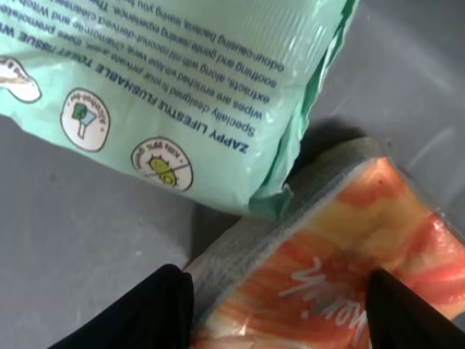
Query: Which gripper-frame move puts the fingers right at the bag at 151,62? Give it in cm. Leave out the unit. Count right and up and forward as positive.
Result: -2.4, +5.9, +0.2
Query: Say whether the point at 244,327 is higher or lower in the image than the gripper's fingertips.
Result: lower
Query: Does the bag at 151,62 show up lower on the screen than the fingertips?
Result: no
